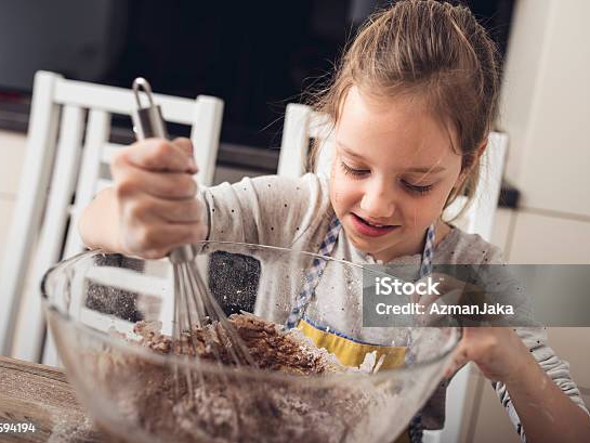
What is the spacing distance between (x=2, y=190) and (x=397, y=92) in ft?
3.93

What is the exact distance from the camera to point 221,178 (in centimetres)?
150

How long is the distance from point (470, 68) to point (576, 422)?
0.36m

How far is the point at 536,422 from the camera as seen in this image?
607 millimetres

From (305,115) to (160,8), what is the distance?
45.9 inches

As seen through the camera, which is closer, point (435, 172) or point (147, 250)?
point (147, 250)

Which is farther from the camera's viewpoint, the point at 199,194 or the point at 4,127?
the point at 4,127

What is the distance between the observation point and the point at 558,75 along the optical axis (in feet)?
4.50

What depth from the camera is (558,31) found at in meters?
1.36

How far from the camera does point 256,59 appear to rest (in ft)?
6.19

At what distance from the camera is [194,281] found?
0.48 meters

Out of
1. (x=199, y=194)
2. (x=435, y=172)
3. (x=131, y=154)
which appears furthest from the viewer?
(x=199, y=194)

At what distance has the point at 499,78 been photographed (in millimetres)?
767

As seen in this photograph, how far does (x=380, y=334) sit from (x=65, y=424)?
0.82ft

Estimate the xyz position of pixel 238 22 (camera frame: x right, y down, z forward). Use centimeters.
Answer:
(-16, -57, 188)

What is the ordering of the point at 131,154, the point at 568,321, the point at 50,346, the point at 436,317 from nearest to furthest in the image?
the point at 131,154 < the point at 436,317 < the point at 50,346 < the point at 568,321

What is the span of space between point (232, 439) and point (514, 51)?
60.5 inches

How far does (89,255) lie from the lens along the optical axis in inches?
17.7

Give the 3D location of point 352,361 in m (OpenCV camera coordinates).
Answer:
(0.05, 0.12, 0.57)

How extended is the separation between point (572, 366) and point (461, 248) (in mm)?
780

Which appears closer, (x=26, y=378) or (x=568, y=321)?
(x=26, y=378)

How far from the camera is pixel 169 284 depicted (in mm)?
547

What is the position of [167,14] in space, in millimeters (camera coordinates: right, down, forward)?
(-364, -589, 1888)
